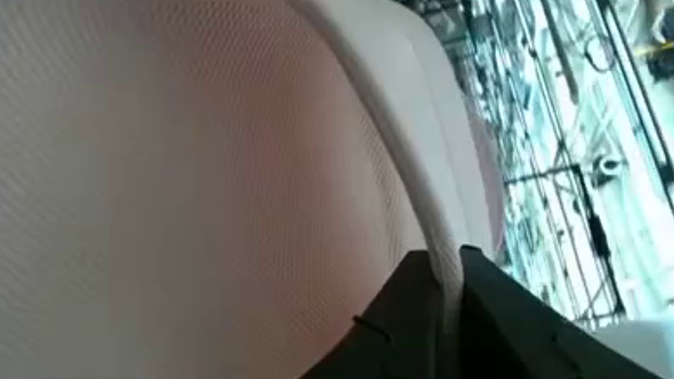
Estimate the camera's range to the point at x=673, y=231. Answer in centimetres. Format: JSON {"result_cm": 372.1}
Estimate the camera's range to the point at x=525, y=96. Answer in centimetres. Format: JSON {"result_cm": 459.4}
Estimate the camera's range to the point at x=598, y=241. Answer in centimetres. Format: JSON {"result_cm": 415.9}
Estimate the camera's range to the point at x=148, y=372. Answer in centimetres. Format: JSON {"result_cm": 13.5}
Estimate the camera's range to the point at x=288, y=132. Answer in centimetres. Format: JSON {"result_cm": 13.8}
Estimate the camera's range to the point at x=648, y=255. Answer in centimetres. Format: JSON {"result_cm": 387.5}
